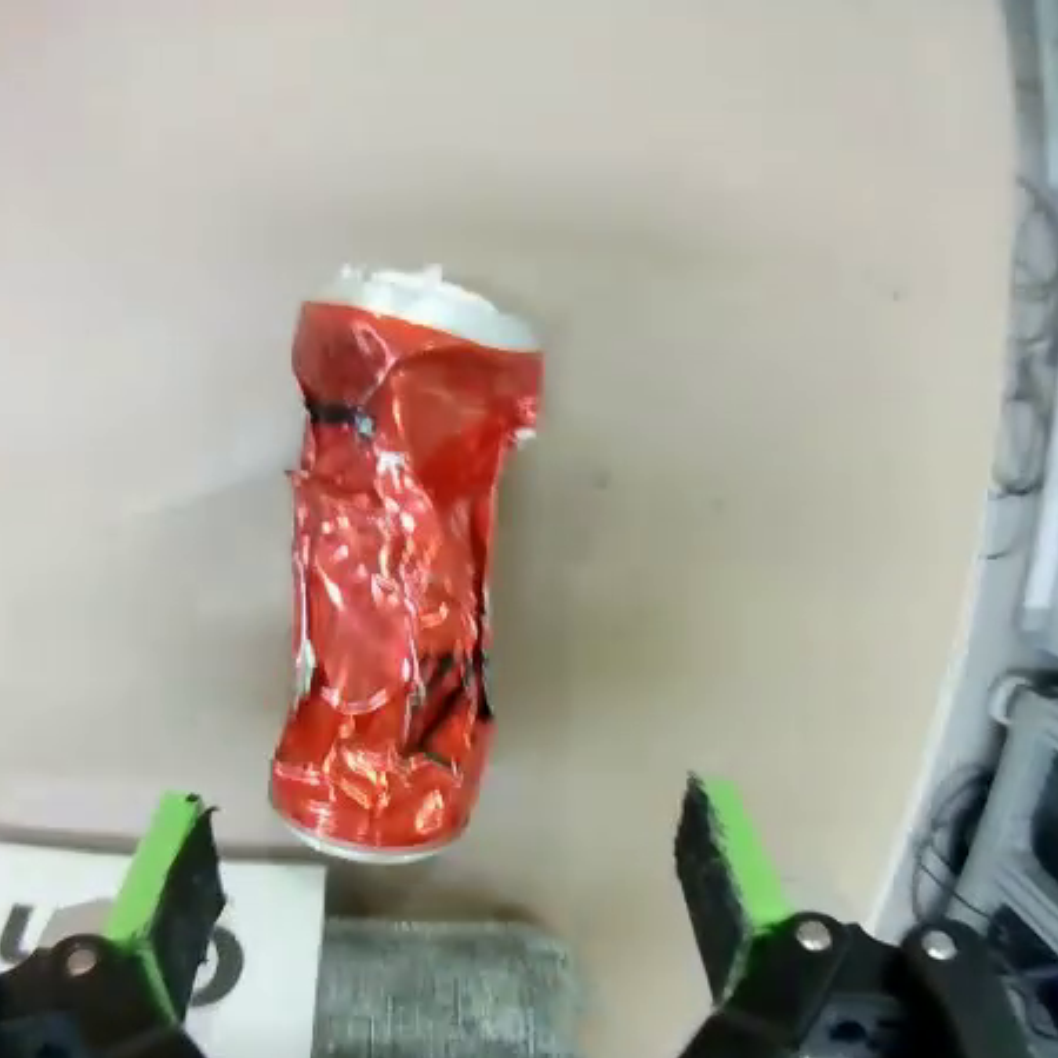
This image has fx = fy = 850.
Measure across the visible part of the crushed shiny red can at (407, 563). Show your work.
Physical size ≈ 12.9 cm
Edges: (392, 860), (422, 273)
Size in the image = √((422 - 392)² + (860 - 273)²) = 588 px
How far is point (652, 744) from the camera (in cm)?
23.9
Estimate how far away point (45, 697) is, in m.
0.228
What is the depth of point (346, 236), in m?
0.202
